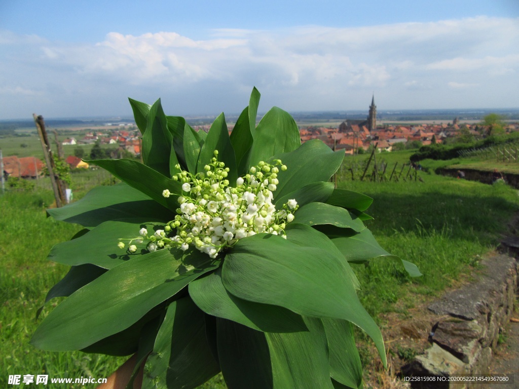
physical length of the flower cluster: 15.5 cm
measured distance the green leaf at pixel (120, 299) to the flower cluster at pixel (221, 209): 10.9 cm
